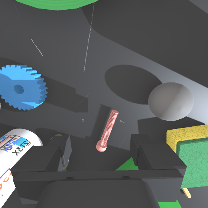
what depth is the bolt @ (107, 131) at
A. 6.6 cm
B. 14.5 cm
B

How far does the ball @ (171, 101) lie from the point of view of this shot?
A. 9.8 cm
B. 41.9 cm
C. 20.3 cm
A

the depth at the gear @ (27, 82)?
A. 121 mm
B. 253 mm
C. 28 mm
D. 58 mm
A

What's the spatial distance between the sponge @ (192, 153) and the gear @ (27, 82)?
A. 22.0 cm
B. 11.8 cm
A

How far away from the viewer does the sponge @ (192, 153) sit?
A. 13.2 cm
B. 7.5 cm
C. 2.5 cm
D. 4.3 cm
A

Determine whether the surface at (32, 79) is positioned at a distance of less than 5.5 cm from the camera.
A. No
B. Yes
A

